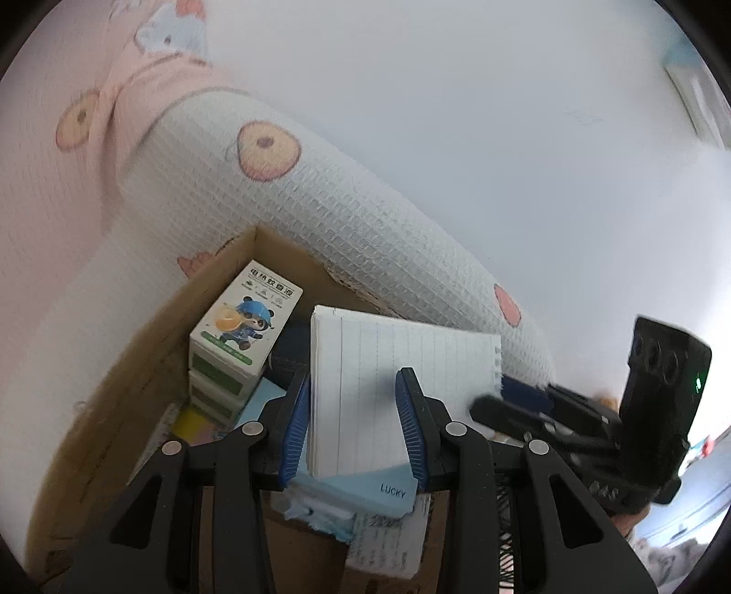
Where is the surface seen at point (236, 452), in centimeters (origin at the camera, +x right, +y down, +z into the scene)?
(-3.5, 4.2, 6.6)

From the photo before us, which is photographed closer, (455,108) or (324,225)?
(324,225)

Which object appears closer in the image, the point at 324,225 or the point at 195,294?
the point at 195,294

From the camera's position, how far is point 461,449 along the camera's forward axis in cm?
6.8

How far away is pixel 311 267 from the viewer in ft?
0.68

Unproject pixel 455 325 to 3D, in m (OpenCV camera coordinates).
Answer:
(0.084, 0.019, 0.240)

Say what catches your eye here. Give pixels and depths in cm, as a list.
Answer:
- cartoon-printed carton [245, 329]: 17.2 cm
- cardboard box [137, 366]: 10.9 cm

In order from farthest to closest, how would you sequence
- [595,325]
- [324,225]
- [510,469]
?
1. [595,325]
2. [324,225]
3. [510,469]

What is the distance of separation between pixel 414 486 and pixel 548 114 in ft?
1.35

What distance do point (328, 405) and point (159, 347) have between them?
0.331 ft

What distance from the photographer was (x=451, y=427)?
0.258 ft

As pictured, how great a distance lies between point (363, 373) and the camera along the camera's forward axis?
0.428ft

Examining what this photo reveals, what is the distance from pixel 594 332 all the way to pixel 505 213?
29.8 cm

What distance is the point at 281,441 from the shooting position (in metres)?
0.07

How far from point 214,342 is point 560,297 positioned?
1.392 ft

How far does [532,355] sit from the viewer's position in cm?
26.8

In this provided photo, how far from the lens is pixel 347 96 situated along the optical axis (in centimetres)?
23.1

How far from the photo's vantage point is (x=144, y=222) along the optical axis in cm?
21.8
